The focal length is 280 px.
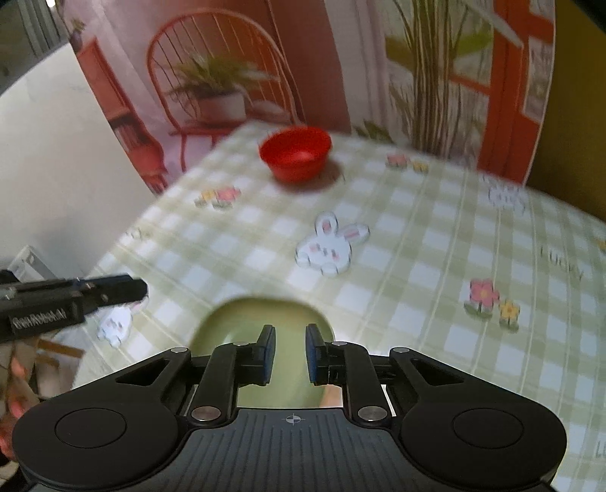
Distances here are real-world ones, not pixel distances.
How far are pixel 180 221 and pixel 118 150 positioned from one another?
88.3 centimetres

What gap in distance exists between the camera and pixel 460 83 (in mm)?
355

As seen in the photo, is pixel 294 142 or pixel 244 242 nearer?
pixel 244 242

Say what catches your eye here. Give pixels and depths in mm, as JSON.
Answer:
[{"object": "bunny-print tablecloth", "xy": [435, 265], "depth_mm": 329}, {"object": "potted plant", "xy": [223, 98], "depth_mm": 634}]

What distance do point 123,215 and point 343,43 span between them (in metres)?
1.211

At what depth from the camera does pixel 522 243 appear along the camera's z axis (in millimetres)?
317

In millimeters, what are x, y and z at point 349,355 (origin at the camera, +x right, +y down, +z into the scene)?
(18, 29, 88)

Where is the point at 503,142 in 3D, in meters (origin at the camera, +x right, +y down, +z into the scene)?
(0.385, -0.227, 0.384)

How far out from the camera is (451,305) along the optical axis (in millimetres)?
293

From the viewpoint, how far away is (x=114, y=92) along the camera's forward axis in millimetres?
672

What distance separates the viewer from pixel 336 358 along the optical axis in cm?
9.5

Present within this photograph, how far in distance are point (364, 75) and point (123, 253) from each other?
1.817ft

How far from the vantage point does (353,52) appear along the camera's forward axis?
41.1 cm

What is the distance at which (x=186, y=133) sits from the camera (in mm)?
791

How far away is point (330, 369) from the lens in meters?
0.093

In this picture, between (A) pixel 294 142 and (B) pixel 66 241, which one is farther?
(B) pixel 66 241

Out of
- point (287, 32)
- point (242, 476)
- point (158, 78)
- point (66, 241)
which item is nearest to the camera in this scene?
point (242, 476)

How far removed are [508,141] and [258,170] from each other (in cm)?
47.9
